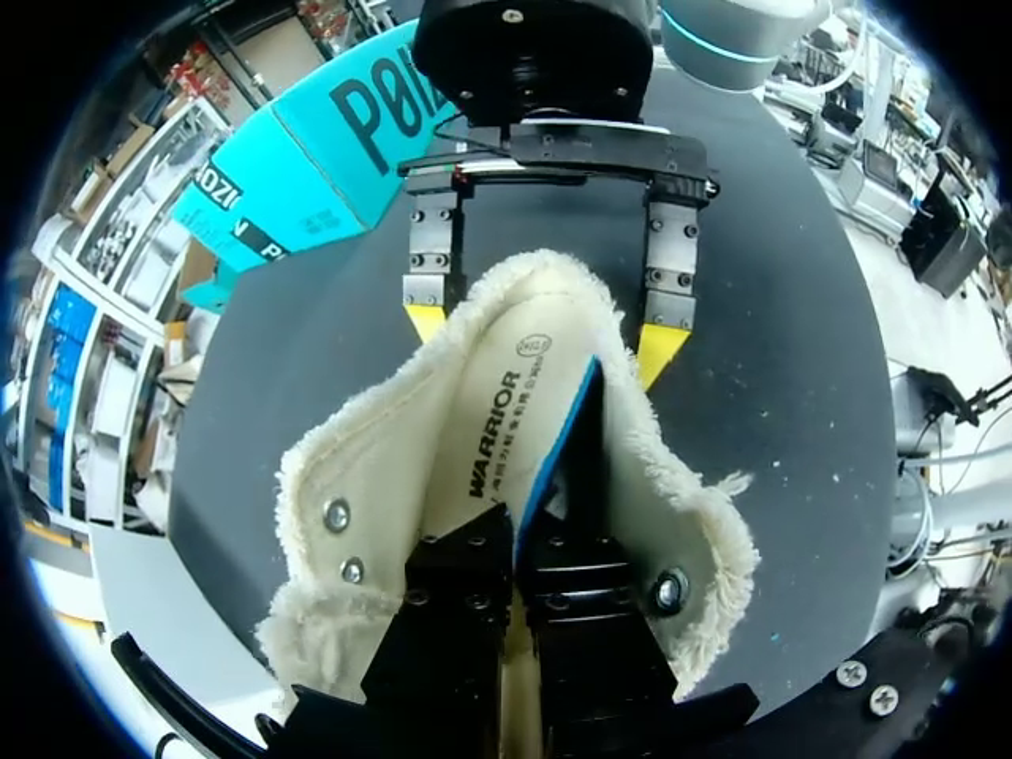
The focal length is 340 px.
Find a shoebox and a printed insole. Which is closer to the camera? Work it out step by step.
Shoebox: pixel (304, 177), depth ≈ 18.1 cm
Printed insole: pixel (511, 354), depth ≈ 12.5 cm
Compare the depths: 12.5 < 18.1
Closer to the camera: printed insole
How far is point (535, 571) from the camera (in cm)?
7.3
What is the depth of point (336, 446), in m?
0.072
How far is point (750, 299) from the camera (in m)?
0.151
